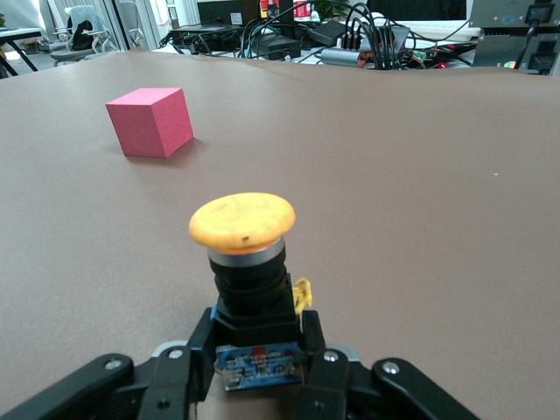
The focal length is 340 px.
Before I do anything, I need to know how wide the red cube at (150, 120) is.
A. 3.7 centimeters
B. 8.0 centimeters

B. 8.0 centimeters

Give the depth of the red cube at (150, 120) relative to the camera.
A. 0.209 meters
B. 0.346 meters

B. 0.346 meters

